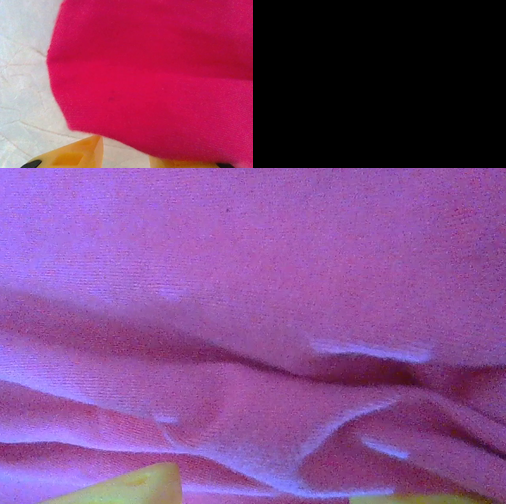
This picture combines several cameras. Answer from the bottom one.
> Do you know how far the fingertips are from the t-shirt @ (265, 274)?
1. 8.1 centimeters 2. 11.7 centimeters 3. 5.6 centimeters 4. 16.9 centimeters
3
